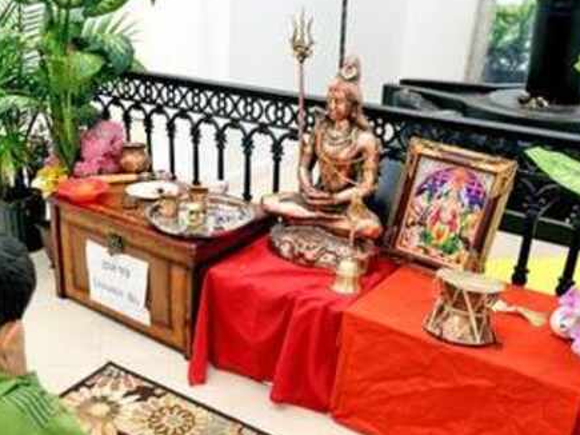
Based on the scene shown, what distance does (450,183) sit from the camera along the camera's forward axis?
2.17 meters

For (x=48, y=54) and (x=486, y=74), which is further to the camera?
(x=486, y=74)

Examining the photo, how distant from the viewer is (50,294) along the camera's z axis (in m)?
2.83

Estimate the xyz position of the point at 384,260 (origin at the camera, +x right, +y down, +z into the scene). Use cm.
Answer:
(31, 15, 231)

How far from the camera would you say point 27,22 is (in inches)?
116

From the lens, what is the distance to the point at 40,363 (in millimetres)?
2319

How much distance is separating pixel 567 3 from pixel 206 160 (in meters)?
2.26

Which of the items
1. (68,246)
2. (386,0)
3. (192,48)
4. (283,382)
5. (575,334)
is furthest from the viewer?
(386,0)

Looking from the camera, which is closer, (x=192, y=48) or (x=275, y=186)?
(x=275, y=186)

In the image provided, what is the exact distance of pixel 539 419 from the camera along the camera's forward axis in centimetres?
176

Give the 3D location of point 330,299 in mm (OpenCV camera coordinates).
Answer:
(117, 249, 2041)

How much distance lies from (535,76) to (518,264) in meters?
2.10

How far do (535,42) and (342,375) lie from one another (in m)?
2.74

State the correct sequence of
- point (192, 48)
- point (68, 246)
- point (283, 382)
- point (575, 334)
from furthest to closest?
point (192, 48), point (68, 246), point (283, 382), point (575, 334)

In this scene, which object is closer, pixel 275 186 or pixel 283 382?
pixel 283 382

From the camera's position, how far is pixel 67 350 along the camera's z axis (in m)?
2.41

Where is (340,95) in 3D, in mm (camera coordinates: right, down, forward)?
(151, -380, 2194)

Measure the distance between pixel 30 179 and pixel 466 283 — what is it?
225cm

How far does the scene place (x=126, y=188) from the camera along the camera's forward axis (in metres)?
2.62

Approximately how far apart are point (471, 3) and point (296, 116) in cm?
426

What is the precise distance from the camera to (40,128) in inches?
120

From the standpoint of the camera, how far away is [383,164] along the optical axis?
2415mm

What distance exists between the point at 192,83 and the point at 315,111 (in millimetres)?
689
